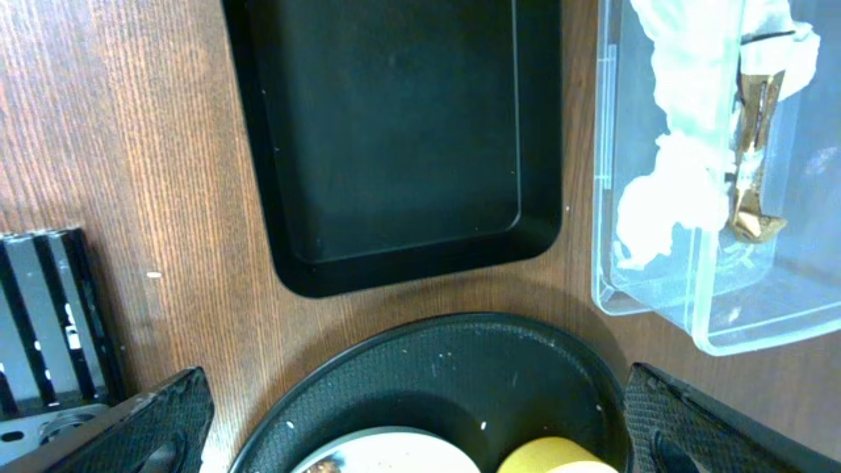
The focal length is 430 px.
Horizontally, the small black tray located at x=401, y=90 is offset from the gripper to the left.
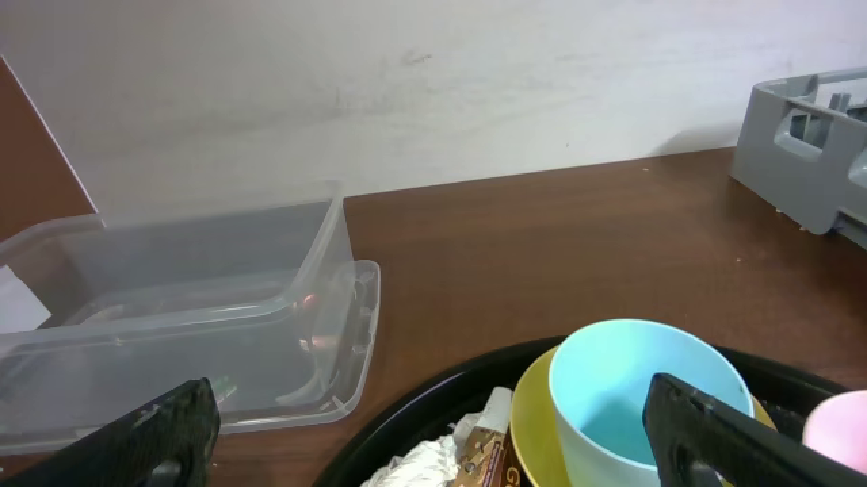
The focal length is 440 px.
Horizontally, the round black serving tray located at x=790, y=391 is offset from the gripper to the right.
